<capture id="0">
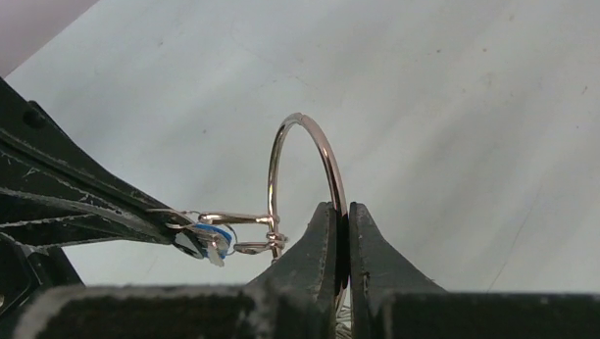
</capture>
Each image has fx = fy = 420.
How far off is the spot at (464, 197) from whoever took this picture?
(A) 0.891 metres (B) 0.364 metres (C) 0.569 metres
(B)
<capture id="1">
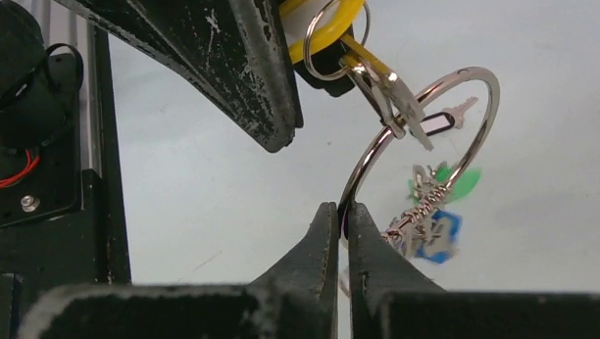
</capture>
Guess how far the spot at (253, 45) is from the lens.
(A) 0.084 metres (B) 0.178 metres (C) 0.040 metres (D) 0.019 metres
(A)
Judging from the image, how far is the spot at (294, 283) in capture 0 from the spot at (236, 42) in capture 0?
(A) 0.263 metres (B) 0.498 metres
(B)
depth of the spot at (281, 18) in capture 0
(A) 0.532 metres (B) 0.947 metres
(A)
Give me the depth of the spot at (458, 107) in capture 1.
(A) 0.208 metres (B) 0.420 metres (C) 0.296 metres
(B)
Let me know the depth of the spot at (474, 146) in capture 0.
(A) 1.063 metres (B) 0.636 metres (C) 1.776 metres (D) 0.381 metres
(D)
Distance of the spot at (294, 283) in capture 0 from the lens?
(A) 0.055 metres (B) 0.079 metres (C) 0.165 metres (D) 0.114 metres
(B)
